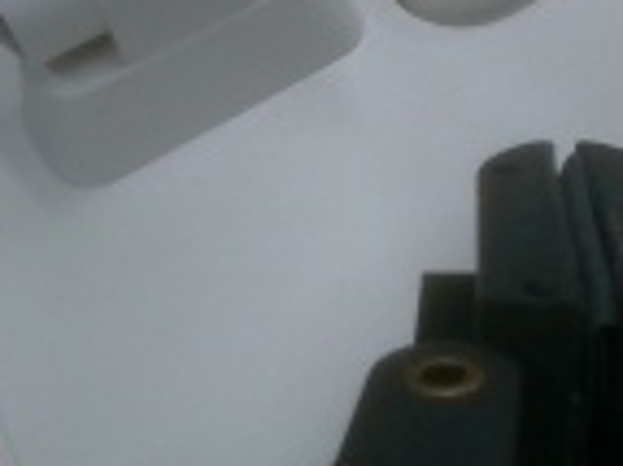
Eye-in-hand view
The actual distance between pixel column 185, row 54 and pixel column 302, row 372 is close to 4.4 centimeters.
The distance between the lens and pixel column 302, row 372 is 11.2 centimeters.
The distance from the camera to pixel column 137, row 63 is 12.3 centimeters.
Pixel column 185, row 54 is at a depth of 12.5 centimeters.
